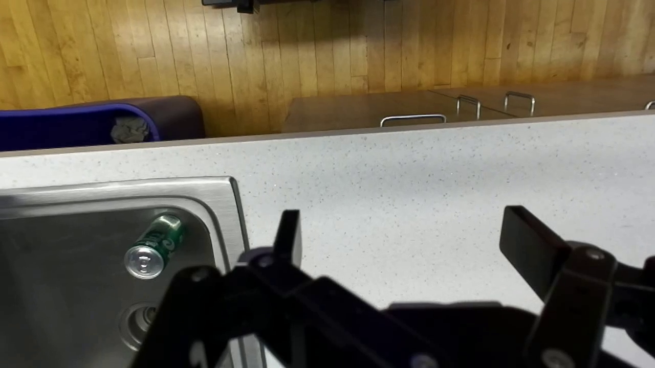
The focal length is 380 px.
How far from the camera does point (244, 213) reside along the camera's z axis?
1.636 feet

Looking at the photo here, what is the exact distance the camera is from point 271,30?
126.0 cm

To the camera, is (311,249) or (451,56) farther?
(451,56)

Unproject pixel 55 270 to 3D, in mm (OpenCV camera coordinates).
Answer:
(-434, 134, 592)

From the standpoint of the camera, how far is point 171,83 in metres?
1.314

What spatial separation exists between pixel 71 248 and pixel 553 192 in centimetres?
71.4

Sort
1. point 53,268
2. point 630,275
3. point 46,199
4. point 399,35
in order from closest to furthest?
point 630,275, point 46,199, point 53,268, point 399,35

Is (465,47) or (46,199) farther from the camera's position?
(465,47)

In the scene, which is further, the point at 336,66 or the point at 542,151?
the point at 336,66

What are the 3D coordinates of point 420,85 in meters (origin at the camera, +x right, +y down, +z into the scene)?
(0.319, -0.358, 1.331)

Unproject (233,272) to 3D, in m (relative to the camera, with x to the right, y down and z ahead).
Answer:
(-0.031, 0.028, 0.120)

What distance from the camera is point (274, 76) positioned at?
1.313m

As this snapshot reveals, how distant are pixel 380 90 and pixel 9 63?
4.130 ft

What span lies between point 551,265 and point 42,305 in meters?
0.755

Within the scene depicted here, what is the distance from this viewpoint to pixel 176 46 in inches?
50.16

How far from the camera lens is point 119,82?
130.6cm

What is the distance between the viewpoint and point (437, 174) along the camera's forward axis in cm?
50.0

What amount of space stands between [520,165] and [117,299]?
2.163 feet

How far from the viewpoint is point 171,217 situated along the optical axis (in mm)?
505

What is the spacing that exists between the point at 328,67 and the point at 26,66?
1022 millimetres

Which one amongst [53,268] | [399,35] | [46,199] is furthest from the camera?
[399,35]

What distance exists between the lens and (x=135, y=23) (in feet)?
4.086

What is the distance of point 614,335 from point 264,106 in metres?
1.145
